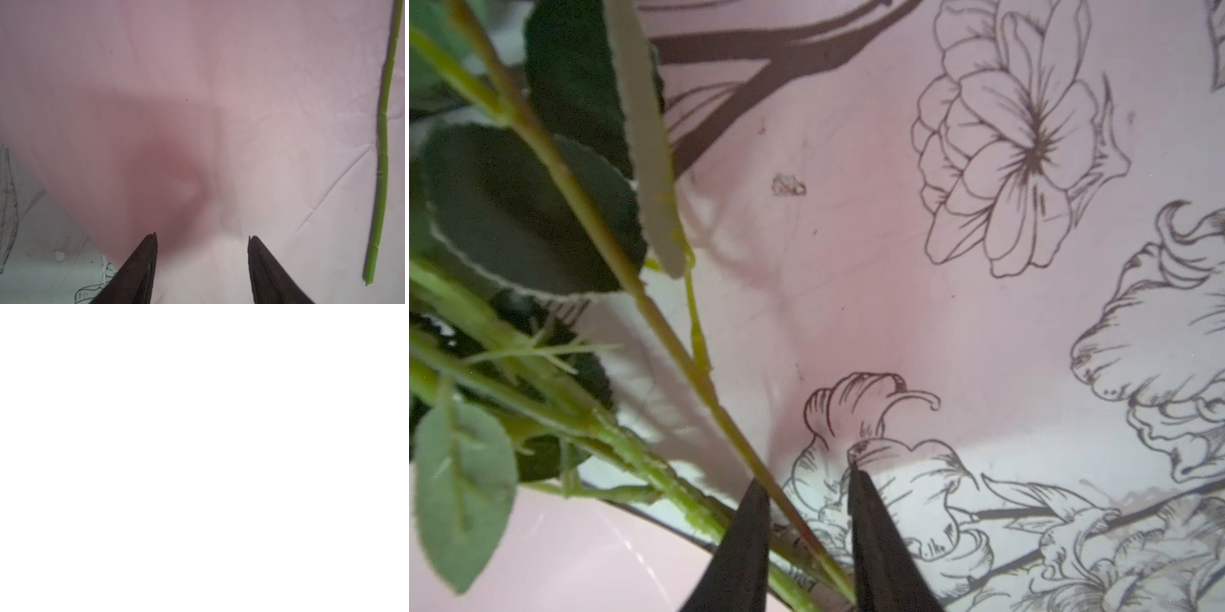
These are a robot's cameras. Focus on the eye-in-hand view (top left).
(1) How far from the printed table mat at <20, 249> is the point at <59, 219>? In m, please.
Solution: Close to 0.025 meters.
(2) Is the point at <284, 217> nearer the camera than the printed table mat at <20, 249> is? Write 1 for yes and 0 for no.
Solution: 0
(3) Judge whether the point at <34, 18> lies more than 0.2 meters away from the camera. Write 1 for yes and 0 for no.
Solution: 0
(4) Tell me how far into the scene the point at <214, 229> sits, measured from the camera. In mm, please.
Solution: About 125 millimeters from the camera.
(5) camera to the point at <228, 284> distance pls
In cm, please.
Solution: Its depth is about 13.0 centimeters.
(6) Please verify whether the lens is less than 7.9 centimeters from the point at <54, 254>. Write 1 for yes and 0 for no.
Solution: 0
